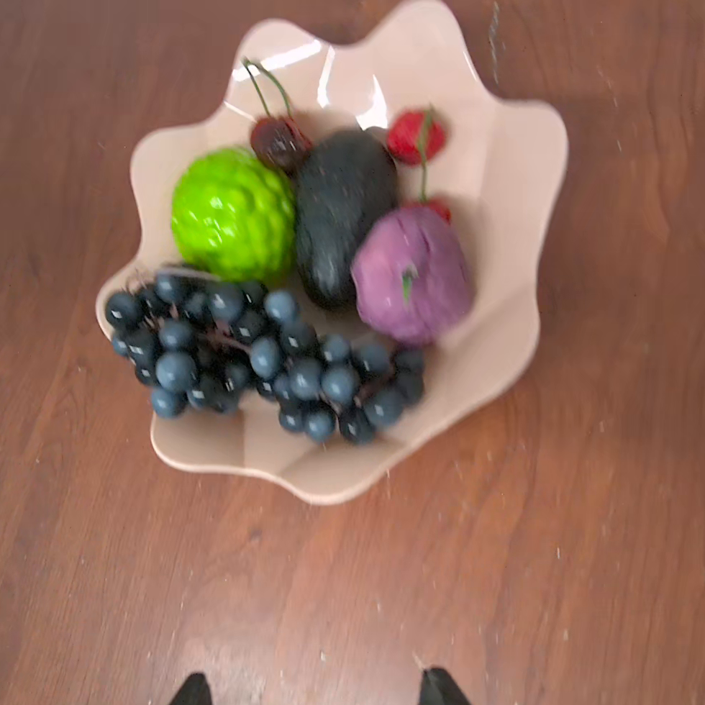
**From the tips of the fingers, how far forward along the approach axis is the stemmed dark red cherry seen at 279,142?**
0.231 m

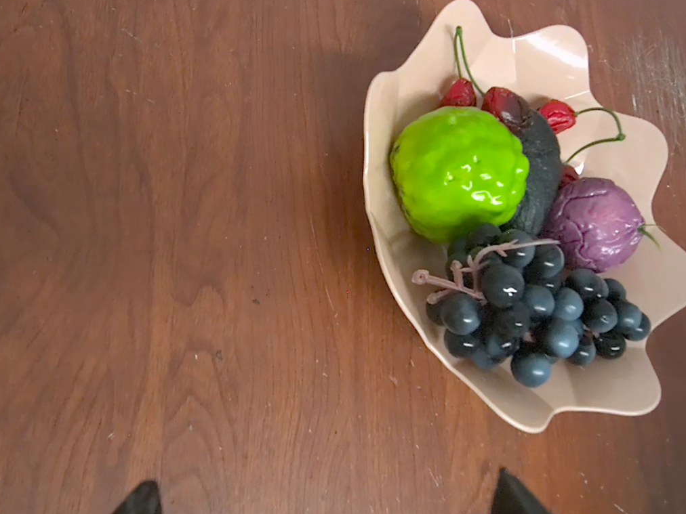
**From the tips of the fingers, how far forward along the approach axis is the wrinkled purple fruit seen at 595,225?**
0.201 m

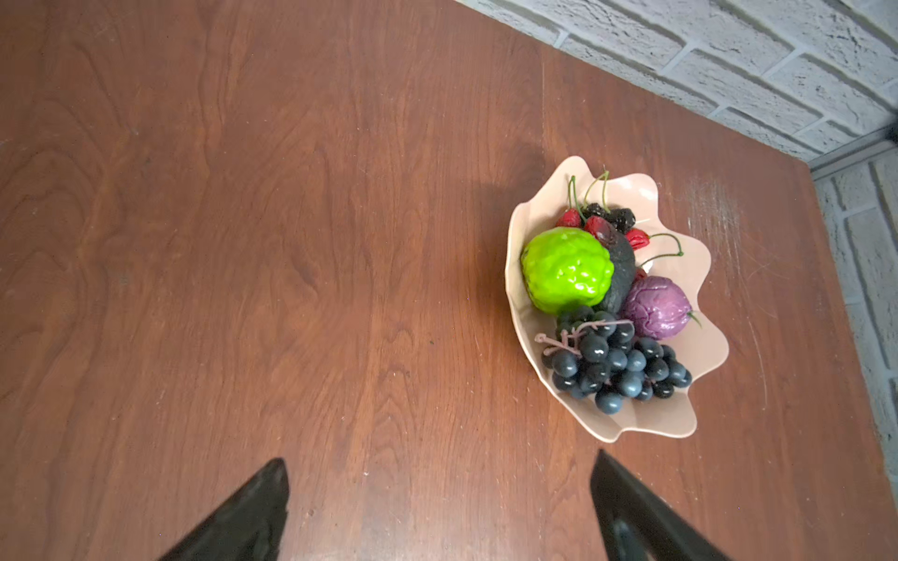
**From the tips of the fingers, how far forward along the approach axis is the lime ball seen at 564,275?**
0.190 m

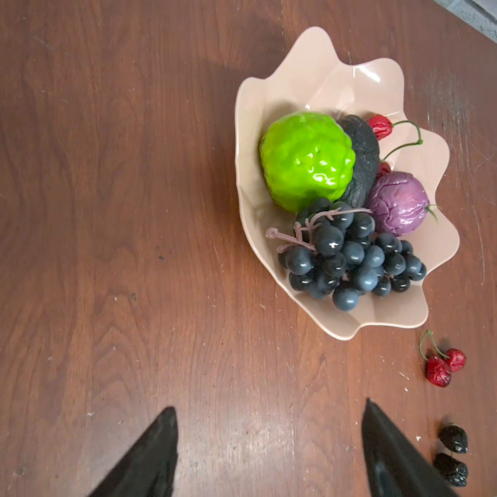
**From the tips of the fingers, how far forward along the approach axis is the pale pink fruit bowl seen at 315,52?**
0.246 m

